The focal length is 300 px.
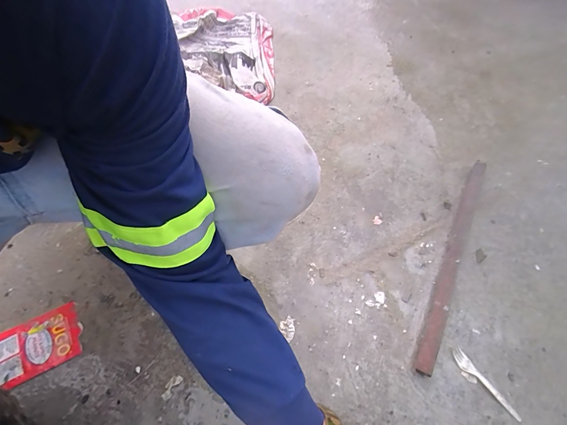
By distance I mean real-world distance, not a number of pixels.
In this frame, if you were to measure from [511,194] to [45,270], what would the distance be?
1.098 meters

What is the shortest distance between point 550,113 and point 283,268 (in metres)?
0.989

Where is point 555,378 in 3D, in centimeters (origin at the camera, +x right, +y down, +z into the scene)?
(51.3, 31.3, 56.4)

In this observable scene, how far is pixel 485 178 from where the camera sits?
794mm

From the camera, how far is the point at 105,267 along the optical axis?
24.21 inches

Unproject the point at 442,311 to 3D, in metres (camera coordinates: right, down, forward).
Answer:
(0.314, 0.196, 0.591)

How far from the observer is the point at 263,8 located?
3.591 ft

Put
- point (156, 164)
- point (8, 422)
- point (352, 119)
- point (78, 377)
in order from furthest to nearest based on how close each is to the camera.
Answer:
point (352, 119) → point (78, 377) → point (8, 422) → point (156, 164)

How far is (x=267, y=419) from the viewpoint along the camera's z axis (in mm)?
285

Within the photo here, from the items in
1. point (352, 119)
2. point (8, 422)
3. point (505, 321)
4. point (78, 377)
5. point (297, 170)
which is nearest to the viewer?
point (297, 170)

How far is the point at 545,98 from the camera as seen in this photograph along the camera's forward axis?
970 mm

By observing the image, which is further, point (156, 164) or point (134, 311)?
point (134, 311)

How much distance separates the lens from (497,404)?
53.6 cm

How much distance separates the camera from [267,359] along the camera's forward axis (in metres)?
0.296

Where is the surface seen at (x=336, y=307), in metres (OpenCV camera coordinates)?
(0.108, 0.194, 0.611)

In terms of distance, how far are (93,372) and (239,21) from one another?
3.416ft

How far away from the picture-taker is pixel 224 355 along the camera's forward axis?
0.290 meters

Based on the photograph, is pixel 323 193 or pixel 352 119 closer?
pixel 323 193

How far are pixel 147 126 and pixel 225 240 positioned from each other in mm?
150

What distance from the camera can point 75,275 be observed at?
596 mm

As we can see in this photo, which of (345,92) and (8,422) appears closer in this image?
(8,422)

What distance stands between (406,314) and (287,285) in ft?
0.821

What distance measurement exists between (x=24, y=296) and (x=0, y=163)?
0.497 meters
